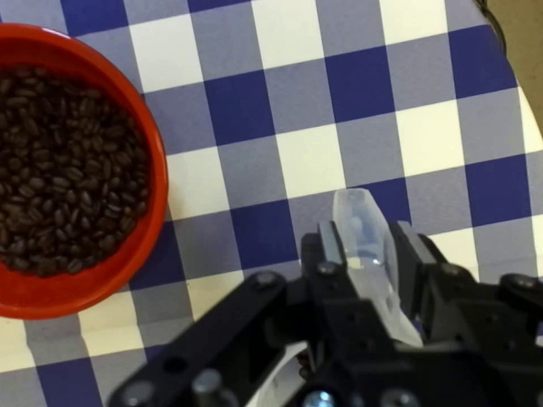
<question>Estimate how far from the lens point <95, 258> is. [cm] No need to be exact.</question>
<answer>The camera is 28 centimeters from point <95, 258>.</answer>
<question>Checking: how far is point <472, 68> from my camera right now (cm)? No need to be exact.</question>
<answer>Around 27 centimeters.</answer>
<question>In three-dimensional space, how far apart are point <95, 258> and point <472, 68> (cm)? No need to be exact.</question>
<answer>~28 centimeters</answer>
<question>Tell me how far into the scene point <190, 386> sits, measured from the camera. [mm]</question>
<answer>84 millimeters from the camera.</answer>
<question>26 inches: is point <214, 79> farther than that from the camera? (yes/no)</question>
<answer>no</answer>
